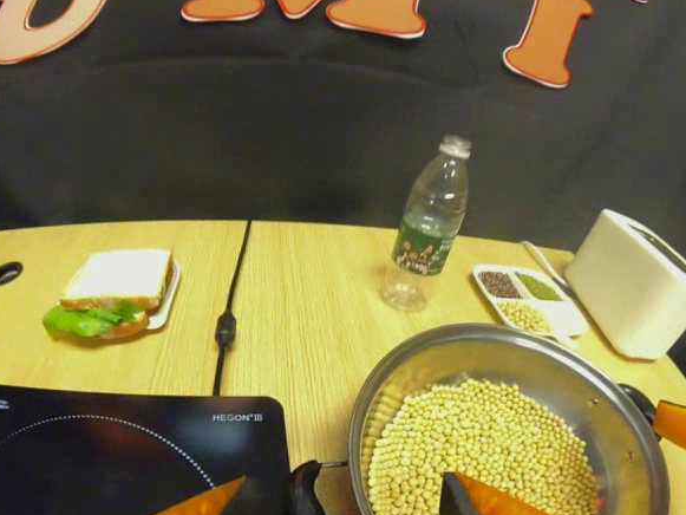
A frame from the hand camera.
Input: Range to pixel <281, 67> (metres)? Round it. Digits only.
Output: 0.45
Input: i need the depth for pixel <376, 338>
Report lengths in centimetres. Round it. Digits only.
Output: 33
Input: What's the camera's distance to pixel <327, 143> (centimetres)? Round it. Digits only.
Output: 54
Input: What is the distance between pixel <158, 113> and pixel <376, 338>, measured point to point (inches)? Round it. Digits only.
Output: 18
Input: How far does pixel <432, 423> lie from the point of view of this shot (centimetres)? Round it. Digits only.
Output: 25
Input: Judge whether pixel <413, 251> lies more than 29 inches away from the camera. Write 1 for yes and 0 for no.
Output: 0
